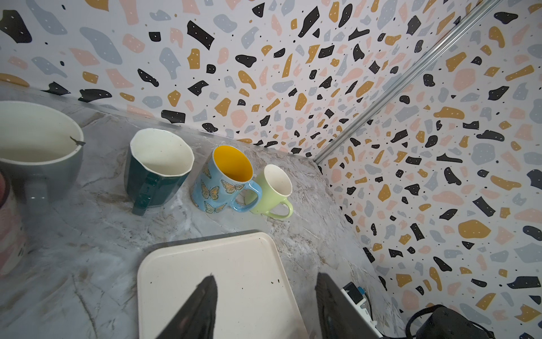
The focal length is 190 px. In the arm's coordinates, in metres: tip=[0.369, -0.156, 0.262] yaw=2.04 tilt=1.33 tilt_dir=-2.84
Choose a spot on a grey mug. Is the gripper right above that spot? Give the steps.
Grey mug: at (42, 143)
Spot straight below the gripper: below the image
Gap right in the image ≈ -0.203 m
Gap up in the image ≈ 0.162 m
Image right, in the arm's axes = (cos(yaw), sin(yaw)) = (cos(2.04), sin(2.04)) = (-0.452, 0.892)
Image up, in the arm's axes = (-sin(yaw), cos(yaw)) = (-0.892, -0.452)
Move = gap right * image right + gap up * image up = -0.203 * (-0.452, 0.892) + 0.162 * (-0.892, -0.452) = (-0.053, -0.254) m
New position = tip + move = (0.369, -0.156) + (-0.053, -0.254) = (0.316, -0.410) m
Length of the move = sqrt((-0.053)^2 + (-0.254)^2) = 0.259 m
Lined up (within 0.02 m)? 0.259 >= 0.02, so no
